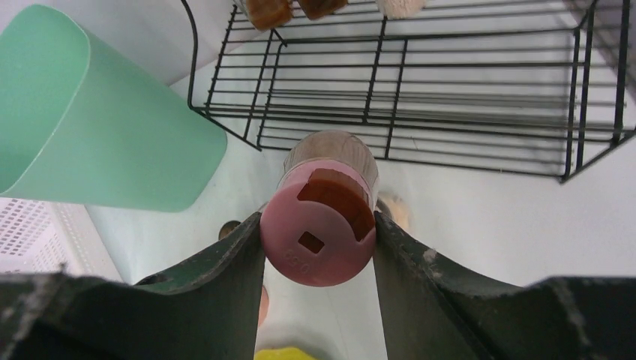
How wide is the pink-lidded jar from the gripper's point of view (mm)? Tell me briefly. Close to 40 mm.
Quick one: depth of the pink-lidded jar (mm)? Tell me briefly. 120 mm.
